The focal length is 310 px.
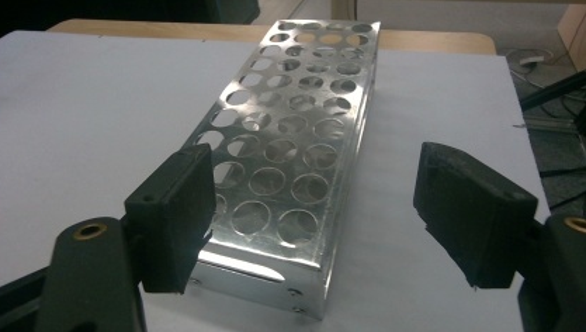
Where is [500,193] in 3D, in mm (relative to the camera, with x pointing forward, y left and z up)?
(70, -48, -6)

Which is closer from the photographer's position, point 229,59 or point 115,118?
point 115,118

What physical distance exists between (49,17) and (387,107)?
5.204 feet

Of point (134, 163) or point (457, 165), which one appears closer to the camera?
point (457, 165)

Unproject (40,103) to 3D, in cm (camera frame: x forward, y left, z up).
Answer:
(38.6, 32.1, 7.9)

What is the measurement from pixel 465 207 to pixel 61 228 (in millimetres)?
291

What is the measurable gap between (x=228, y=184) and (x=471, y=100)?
270mm

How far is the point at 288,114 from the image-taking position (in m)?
0.20

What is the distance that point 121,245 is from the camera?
2.45 inches

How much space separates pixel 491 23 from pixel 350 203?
7.051 feet

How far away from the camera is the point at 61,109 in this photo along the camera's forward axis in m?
0.37

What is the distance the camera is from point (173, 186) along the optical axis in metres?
0.07

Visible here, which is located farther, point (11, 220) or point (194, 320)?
point (11, 220)

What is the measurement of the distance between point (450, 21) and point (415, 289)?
84.18 inches

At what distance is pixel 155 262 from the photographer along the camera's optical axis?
73mm

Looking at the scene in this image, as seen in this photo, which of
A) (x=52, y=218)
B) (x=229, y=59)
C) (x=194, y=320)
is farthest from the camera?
(x=229, y=59)

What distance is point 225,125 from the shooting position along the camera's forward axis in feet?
0.67

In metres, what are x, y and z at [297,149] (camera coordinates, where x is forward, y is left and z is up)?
(0.181, -0.003, 0.010)

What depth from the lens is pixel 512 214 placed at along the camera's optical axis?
0.224 ft

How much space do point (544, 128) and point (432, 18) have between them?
105.1 centimetres

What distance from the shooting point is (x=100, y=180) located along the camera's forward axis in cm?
28.1

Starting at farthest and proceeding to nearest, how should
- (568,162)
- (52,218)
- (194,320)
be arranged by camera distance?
1. (568,162)
2. (52,218)
3. (194,320)

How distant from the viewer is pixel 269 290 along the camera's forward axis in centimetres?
17.0
